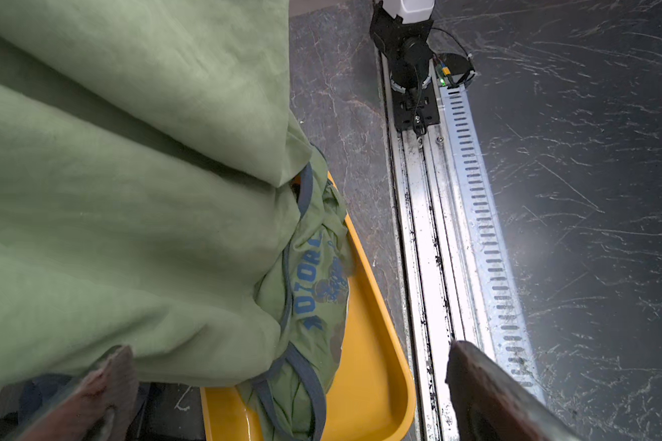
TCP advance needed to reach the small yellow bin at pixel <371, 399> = 191 millimetres
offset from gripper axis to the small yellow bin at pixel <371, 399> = 102 millimetres right and 327 millimetres down
